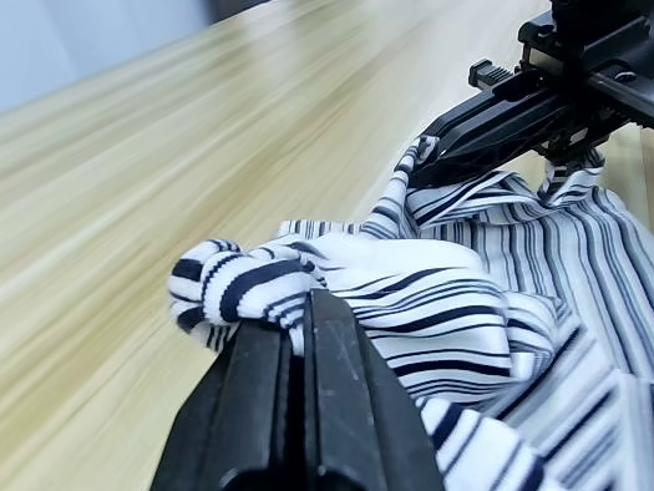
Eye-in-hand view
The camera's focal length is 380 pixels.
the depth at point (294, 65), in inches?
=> 24.5 in
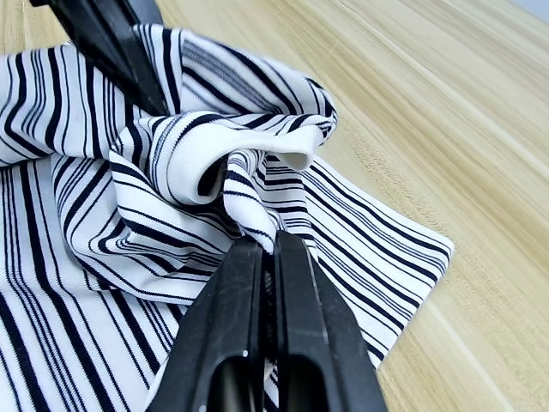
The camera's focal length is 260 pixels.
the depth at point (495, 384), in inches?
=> 4.8 in
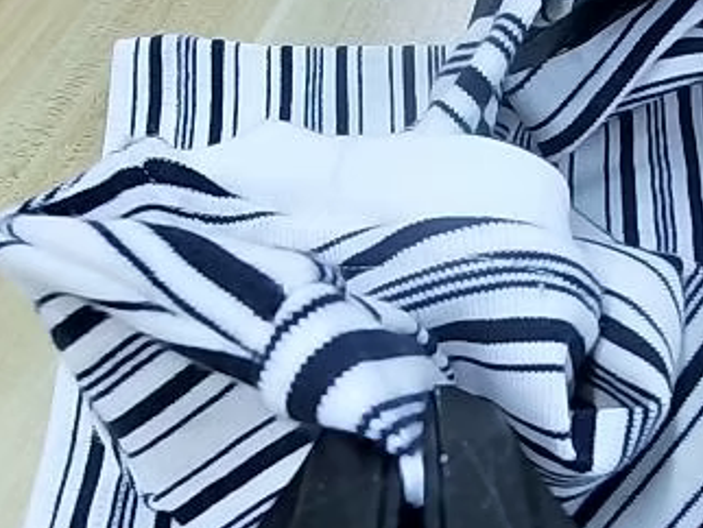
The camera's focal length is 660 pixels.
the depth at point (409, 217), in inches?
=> 3.7 in
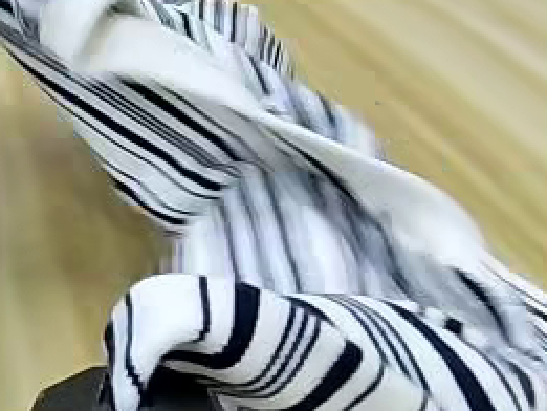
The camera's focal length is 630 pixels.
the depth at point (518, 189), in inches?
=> 12.9 in
